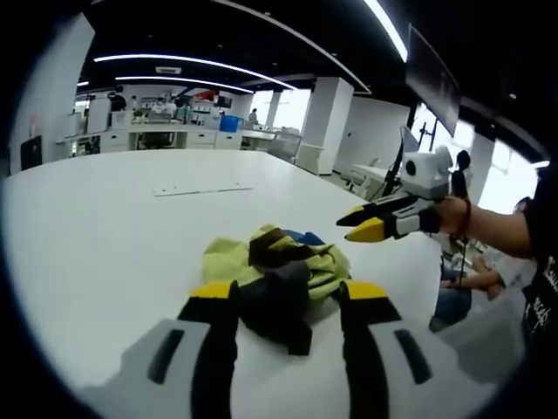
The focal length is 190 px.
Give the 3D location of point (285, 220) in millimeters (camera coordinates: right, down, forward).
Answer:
(-3, 36, 429)

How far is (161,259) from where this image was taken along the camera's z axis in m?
0.218

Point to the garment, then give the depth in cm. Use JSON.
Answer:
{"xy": [277, 275], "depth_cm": 16.4}

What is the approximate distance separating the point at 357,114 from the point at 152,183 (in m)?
5.467

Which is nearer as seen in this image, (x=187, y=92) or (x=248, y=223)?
(x=248, y=223)

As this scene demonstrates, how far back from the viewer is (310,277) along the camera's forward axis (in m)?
0.205

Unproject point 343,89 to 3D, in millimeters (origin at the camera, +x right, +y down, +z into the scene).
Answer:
(1450, -2934, 3843)

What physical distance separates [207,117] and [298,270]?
317.2 cm

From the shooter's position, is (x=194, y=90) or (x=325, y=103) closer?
(x=325, y=103)

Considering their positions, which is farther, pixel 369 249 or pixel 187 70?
pixel 187 70

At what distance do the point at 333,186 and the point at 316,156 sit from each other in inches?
137.32

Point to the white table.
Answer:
[105, 227]

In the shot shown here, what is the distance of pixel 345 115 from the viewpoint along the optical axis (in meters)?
4.296

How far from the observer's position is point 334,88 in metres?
3.772

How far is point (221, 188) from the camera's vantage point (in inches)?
20.03

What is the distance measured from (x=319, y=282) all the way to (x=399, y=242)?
38.7cm

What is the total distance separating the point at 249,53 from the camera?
11.059ft

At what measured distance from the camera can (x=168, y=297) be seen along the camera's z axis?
170mm

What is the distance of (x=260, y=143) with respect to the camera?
3212 millimetres
